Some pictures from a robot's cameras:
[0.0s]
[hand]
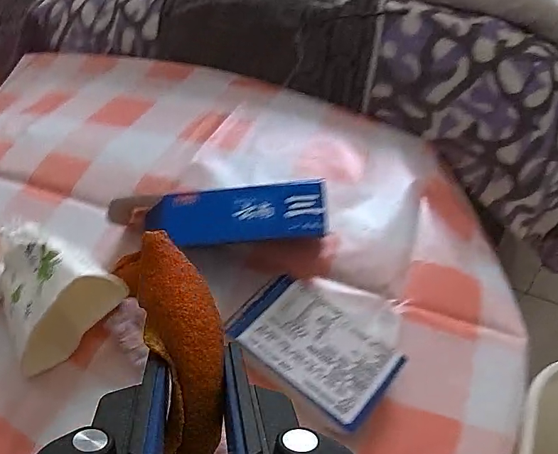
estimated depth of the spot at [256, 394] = 9.3 cm
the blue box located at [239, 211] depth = 27.2 cm
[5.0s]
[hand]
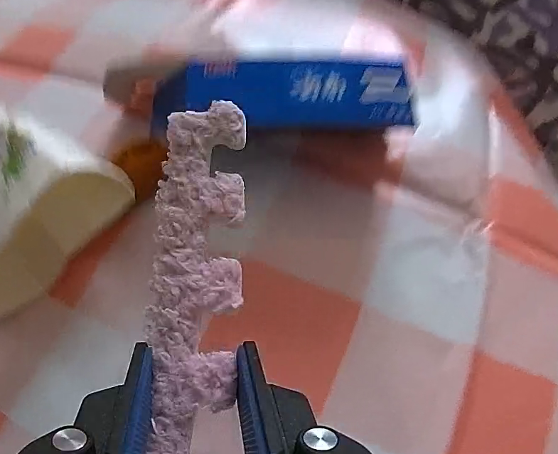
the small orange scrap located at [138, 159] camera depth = 19.3 cm
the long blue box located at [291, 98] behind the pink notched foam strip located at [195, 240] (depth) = 5.3 cm
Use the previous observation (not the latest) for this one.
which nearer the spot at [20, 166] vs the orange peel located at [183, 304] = the orange peel located at [183, 304]
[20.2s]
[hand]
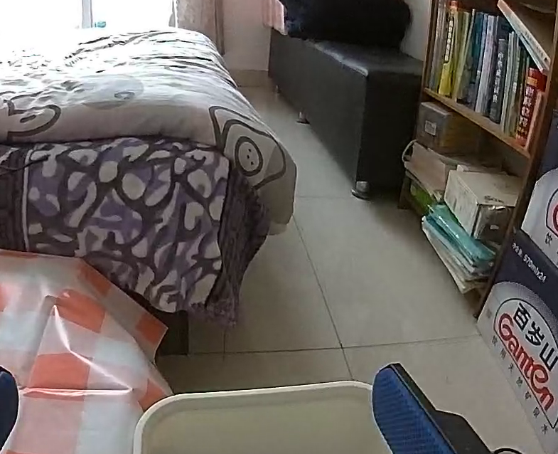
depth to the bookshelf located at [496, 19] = 82.4 cm
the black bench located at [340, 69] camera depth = 128.5 cm
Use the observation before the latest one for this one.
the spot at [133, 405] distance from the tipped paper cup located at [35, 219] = 9.5 cm
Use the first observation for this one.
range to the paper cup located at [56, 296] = 22.0 cm
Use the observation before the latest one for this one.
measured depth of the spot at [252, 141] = 23.0 cm
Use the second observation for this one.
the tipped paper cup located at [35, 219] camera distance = 14.5 cm
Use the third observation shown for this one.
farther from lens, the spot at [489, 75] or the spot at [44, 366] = the spot at [489, 75]
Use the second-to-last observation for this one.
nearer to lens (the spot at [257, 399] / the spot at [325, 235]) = the spot at [257, 399]
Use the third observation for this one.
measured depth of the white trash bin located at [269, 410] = 35.6 cm
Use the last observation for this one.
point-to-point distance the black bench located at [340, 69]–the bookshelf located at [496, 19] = 55.6 cm
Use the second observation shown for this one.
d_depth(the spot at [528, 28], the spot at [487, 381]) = 15.6 cm
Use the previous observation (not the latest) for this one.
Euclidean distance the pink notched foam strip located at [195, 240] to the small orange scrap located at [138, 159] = 8.1 cm
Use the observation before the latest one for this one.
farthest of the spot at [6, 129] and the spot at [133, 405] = the spot at [6, 129]
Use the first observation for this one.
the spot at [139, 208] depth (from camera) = 28.9 cm
